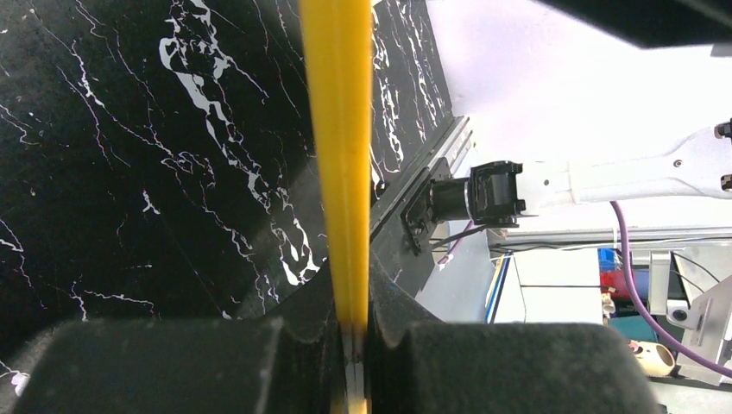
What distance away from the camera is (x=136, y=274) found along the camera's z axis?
209mm

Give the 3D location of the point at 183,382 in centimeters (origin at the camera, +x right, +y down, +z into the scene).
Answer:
(-1.4, 1.4, 3.0)

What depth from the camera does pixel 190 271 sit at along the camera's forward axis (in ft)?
0.78

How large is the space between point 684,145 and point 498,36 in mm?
414

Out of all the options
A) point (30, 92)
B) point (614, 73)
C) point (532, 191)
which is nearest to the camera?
point (30, 92)

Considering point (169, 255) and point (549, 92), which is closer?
point (169, 255)

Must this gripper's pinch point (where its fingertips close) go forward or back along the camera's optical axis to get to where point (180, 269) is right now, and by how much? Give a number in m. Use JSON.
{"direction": "forward", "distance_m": 0.081}

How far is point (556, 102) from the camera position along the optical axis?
0.69 m

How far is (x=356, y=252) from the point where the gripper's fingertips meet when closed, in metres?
0.09

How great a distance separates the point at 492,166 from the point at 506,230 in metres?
0.43

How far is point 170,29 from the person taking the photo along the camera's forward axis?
23.7 cm

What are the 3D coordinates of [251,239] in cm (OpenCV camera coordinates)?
(-8.1, 2.2, 28.0)

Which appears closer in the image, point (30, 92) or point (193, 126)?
point (30, 92)

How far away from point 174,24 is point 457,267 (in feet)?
1.85

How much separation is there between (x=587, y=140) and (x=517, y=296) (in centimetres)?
44.6

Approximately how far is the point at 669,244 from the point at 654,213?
2.70 inches

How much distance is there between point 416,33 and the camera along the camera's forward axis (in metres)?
0.59

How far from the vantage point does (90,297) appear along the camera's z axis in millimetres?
188

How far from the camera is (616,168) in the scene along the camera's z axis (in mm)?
387

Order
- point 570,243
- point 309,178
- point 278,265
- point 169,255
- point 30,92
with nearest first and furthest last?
point 30,92 < point 169,255 < point 278,265 < point 309,178 < point 570,243

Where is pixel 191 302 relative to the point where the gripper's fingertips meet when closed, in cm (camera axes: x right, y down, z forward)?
(-10.4, 4.0, 8.5)

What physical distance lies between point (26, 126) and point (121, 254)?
0.07 metres

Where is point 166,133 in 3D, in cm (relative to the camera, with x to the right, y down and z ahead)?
(-12.0, -4.8, 23.0)

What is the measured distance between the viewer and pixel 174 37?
0.785 ft

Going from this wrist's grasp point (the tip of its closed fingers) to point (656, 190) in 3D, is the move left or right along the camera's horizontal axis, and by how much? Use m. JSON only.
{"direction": "right", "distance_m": 0.295}

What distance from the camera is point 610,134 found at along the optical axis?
0.68 m
